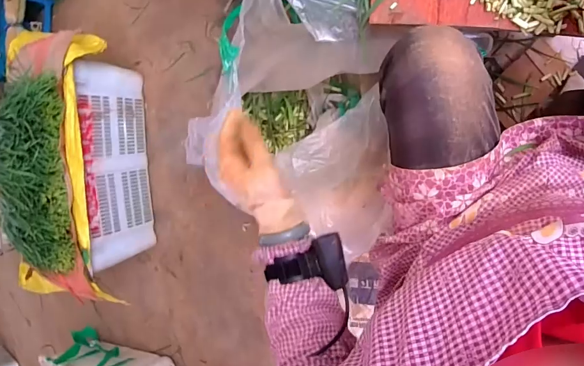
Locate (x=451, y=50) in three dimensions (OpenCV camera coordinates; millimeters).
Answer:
(164, -136, 366)

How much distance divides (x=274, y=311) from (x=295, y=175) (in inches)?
10.07

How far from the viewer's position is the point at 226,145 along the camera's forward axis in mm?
482

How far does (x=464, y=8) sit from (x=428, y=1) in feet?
0.174

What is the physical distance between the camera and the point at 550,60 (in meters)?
0.664

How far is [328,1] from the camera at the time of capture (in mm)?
551

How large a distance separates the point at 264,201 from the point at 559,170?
1.131ft

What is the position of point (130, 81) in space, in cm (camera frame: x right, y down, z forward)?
(-54.8, -30.0, 119.8)

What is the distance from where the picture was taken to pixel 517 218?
0.339 metres

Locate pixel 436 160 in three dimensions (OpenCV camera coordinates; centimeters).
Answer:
(15.3, -2.2, 40.0)

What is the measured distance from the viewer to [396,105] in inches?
16.31

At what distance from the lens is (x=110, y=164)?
3.623 ft

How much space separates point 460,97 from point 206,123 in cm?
40.9

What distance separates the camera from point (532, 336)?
0.187 m

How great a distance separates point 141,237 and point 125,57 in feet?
1.983

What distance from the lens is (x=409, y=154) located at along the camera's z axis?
416mm

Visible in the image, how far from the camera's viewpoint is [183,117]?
48.12 inches

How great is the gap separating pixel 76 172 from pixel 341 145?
735mm
